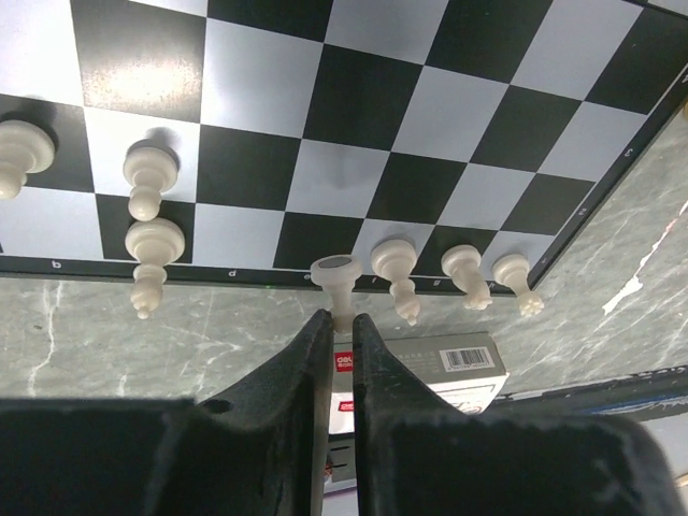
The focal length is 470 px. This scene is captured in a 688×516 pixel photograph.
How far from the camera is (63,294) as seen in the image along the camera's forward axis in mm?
211

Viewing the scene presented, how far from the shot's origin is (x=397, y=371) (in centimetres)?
9.2

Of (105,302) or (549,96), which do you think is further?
(105,302)

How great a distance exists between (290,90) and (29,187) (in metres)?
0.088

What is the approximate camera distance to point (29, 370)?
24.8 cm

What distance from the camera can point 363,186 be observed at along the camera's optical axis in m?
0.171

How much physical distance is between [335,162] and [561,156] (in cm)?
8.9

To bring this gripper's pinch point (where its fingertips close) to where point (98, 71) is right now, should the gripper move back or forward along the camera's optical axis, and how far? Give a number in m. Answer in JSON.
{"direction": "back", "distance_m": 0.022}

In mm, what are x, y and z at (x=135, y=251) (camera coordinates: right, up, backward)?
(-72, 2, -164)

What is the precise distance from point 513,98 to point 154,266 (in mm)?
133

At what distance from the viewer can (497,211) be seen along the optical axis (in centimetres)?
19.2

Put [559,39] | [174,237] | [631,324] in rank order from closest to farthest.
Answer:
[559,39]
[174,237]
[631,324]

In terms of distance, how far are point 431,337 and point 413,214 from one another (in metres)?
0.127

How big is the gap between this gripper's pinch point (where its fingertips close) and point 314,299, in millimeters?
96

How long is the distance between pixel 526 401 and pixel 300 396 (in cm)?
37.1

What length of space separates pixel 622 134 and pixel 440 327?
0.151m

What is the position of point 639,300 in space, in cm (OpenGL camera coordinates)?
(19.9, -2.9, -30.2)

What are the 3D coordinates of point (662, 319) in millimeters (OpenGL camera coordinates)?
(234, -45, -327)

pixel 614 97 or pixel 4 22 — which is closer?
pixel 4 22

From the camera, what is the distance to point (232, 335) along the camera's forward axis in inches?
10.03

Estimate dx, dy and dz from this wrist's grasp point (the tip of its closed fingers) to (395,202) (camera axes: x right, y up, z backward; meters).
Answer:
(0.020, 0.040, -0.030)

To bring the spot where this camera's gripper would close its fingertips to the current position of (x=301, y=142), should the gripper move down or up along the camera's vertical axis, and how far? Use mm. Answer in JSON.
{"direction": "up", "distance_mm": 56}

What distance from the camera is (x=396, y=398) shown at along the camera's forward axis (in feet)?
0.250

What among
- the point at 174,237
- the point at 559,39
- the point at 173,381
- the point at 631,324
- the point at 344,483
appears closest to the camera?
the point at 559,39

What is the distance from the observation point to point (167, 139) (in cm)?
14.5

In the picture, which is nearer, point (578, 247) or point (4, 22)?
point (4, 22)

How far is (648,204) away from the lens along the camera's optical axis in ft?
0.758
